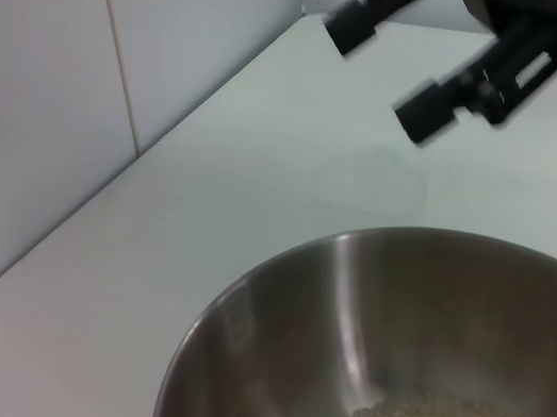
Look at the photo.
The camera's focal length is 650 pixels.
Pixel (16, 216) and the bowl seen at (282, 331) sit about 23.1 cm from each other.
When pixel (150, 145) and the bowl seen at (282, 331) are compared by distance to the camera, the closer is the bowl seen at (282, 331).
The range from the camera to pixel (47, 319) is 42.1 cm.
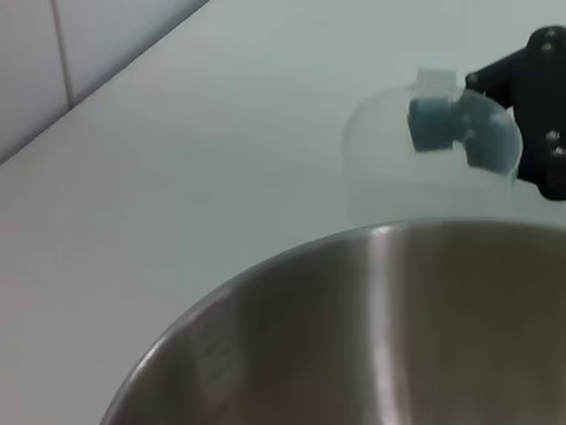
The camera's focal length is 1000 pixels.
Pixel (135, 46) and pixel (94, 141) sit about 10.1 cm from each other.
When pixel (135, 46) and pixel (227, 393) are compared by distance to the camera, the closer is pixel (227, 393).
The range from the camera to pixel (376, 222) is 46.9 cm.
